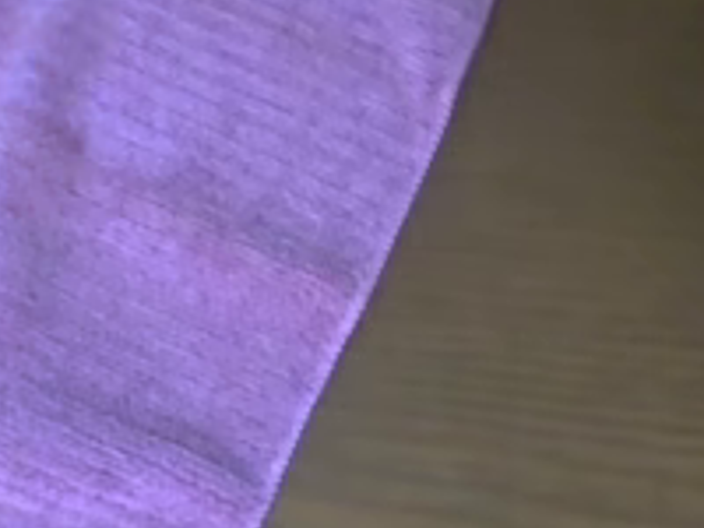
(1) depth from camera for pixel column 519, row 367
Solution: 0.355 meters.
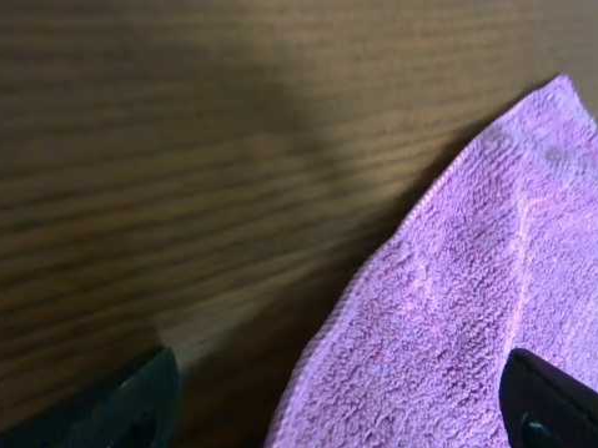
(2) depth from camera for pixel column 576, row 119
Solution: 0.197 meters.
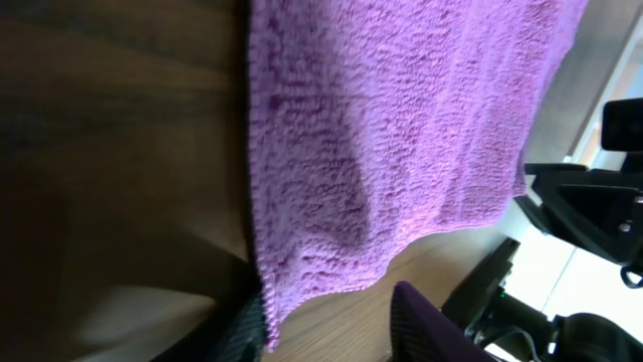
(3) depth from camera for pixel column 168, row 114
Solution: 0.059 meters.
